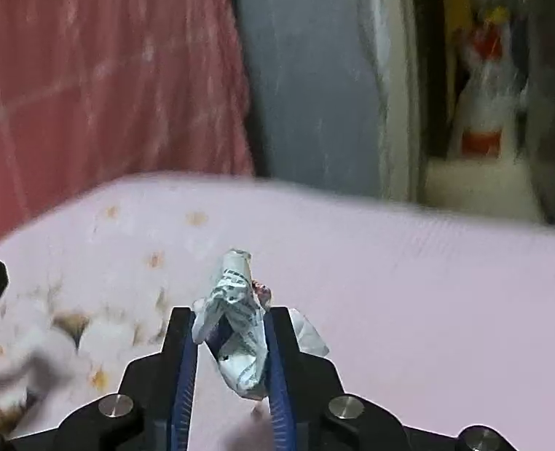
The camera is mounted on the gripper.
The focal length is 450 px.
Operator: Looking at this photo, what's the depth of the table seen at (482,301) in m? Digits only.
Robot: 0.208
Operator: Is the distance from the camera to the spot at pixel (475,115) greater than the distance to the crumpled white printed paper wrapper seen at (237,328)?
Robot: yes
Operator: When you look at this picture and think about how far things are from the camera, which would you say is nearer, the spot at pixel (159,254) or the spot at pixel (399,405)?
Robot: spot at pixel (399,405)
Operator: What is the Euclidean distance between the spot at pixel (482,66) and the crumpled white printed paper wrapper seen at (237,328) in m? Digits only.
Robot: 1.497
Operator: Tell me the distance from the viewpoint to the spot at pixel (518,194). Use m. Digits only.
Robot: 1.240
